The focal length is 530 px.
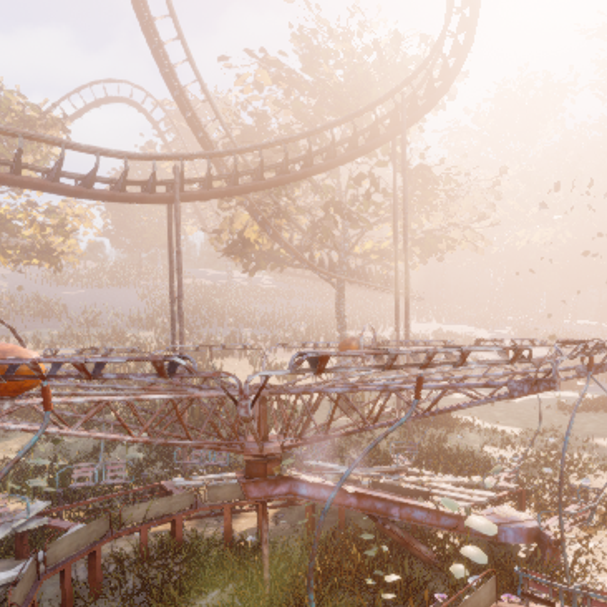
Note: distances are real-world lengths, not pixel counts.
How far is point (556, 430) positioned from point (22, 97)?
33.7 meters

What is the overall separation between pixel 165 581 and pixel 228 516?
204 cm

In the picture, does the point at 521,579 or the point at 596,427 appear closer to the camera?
the point at 521,579

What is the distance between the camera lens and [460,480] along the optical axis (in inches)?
455

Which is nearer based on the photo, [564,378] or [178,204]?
[564,378]

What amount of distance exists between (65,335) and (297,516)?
1275 inches

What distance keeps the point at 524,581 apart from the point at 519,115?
5973cm

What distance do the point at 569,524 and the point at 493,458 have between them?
25.9ft

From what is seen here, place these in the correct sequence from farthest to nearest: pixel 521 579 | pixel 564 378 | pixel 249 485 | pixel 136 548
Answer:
1. pixel 136 548
2. pixel 249 485
3. pixel 564 378
4. pixel 521 579

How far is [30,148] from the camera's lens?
33.9 m

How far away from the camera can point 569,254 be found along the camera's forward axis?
63.6 metres

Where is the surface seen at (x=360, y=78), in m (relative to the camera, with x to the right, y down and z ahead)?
(3.10, -11.06, 27.68)

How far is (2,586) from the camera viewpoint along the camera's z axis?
7.75m

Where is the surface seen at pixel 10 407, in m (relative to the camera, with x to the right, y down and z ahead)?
(-2.39, 0.90, 4.70)

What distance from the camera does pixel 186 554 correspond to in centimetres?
1007

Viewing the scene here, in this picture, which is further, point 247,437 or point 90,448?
point 90,448

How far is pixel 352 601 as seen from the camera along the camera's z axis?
25.8ft

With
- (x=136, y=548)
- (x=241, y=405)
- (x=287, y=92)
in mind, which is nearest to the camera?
(x=241, y=405)

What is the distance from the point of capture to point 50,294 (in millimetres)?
56737

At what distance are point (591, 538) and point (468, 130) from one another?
54.0 meters

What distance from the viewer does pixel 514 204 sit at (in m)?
50.2

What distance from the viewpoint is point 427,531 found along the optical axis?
31.9ft

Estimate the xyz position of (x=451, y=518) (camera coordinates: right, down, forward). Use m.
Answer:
(2.59, 3.74, 8.60)
